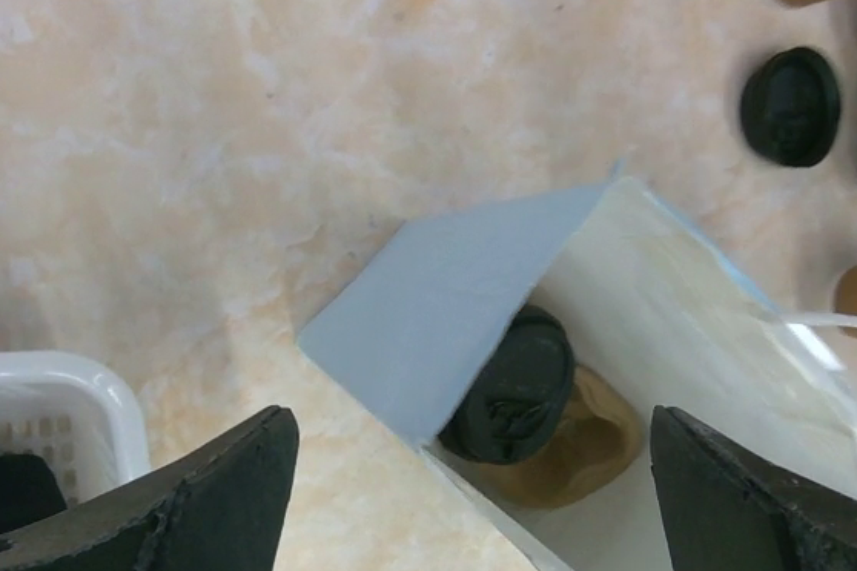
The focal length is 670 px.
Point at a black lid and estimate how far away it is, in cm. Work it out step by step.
Pixel: (793, 91)
Edges: (790, 49), (790, 166)
Span in the image = 166 - 49 = 117 px
Physical span: about 9.0 cm
Depth = focal length * physical span / span in the image = 670 * 9.0 / 117 = 51.5 cm
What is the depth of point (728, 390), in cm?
31.2
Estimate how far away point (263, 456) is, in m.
0.125
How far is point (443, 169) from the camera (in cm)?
45.2
